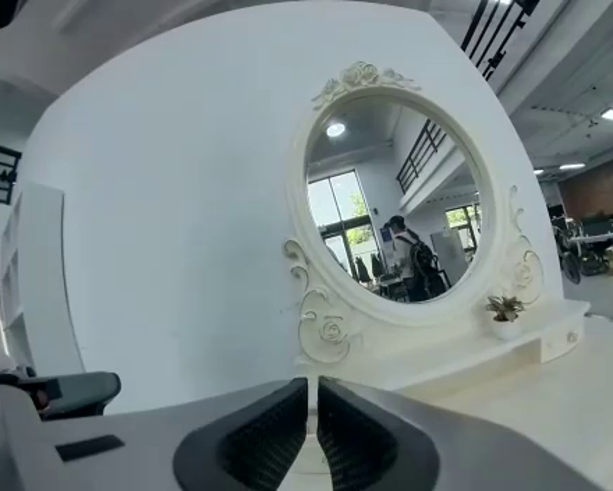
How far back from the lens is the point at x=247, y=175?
Estimated at 0.583 m.
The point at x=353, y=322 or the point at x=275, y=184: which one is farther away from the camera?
It's the point at x=275, y=184.
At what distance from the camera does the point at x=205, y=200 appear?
Somewhere near 0.597 m.
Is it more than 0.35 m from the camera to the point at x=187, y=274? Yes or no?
Yes.
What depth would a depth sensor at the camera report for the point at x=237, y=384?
Roughly 0.512 m from the viewpoint.
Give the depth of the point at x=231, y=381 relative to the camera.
Estimated at 0.516 m.
